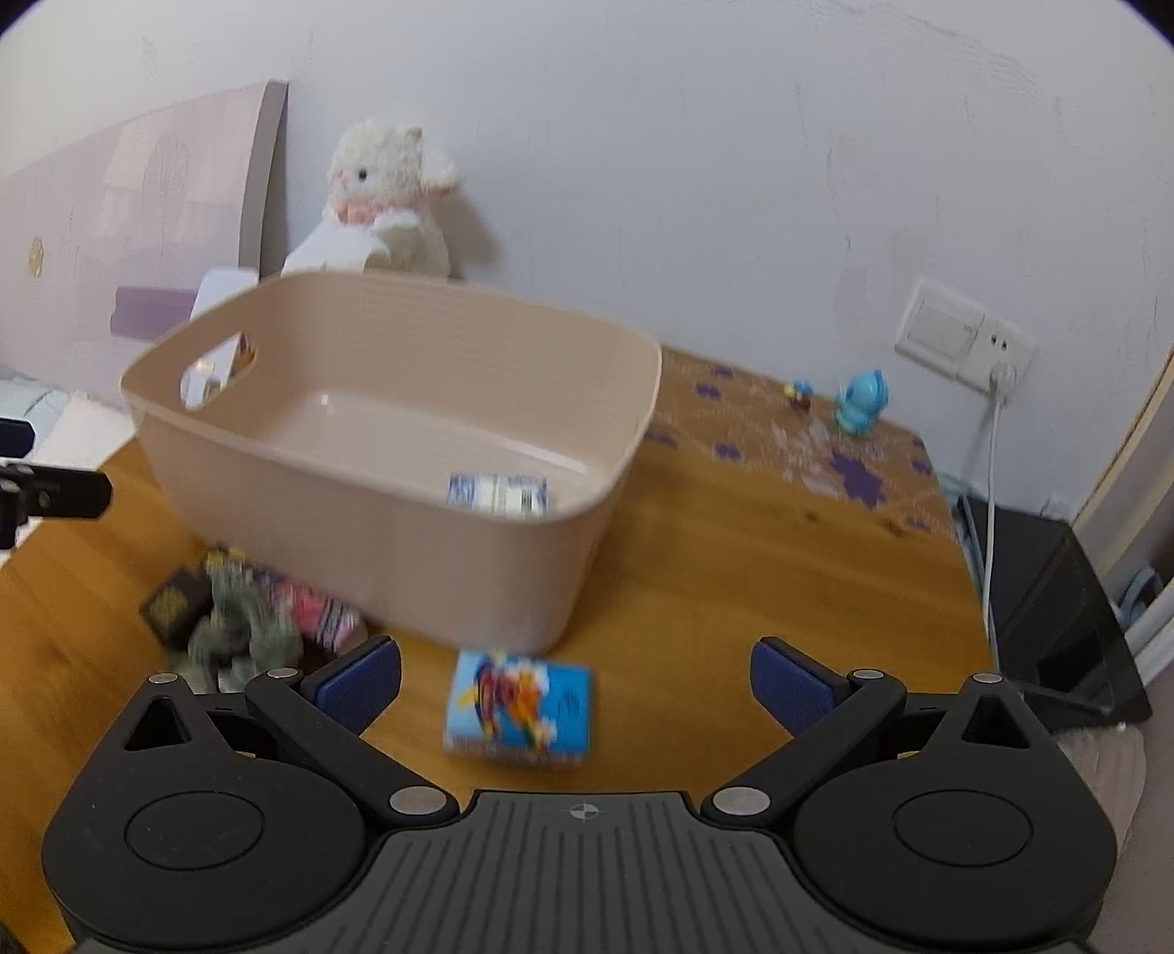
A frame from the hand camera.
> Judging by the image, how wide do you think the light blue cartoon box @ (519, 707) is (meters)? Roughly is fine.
0.07m, roughly.
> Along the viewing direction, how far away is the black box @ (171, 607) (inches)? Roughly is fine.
About 9in.
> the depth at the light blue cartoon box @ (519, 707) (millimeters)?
I'd estimate 241mm.
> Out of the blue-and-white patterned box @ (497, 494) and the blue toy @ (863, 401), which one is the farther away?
Probably the blue toy.
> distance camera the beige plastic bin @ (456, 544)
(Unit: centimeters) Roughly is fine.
It's roughly 21cm from the lens.
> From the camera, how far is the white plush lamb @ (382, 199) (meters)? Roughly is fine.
I'd estimate 0.46m.
